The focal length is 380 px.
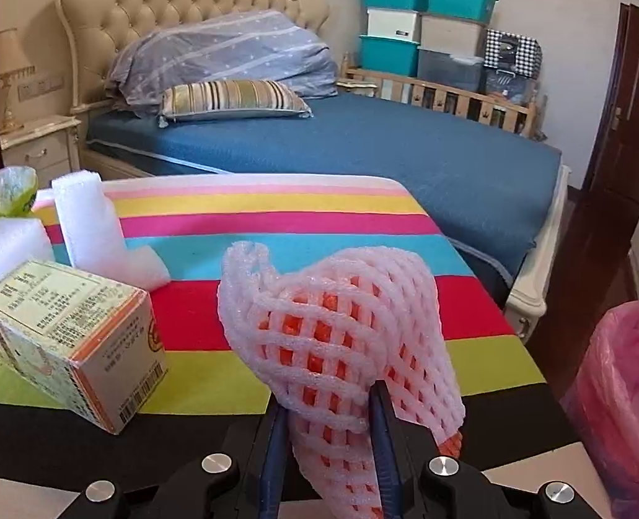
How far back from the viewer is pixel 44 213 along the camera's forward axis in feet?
1.106

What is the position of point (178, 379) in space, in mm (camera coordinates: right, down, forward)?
(-73, 60, 180)

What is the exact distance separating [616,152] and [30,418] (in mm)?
3909

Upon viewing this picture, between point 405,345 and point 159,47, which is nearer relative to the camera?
point 405,345

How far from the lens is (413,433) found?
85 millimetres

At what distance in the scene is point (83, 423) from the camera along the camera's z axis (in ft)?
0.482

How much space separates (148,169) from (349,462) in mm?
1435

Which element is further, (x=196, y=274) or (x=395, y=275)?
(x=196, y=274)

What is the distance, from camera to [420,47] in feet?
9.443

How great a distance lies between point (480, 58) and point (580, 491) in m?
3.237

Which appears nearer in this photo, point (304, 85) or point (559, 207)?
point (559, 207)

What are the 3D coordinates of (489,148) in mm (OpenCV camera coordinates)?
(646, -440, 1330)

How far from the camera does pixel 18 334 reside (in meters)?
0.128

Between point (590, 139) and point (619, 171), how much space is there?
0.478 m

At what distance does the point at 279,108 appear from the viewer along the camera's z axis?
1334 mm

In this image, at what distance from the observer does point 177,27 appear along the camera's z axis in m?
1.505

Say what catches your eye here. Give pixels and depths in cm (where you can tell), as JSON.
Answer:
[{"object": "striped tablecloth", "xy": [263, 213], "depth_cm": 34.8}, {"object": "small cardboard box", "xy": [77, 337], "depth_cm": 12.9}, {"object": "pink foam fruit net", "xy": [338, 317]}]

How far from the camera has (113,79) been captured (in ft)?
4.627
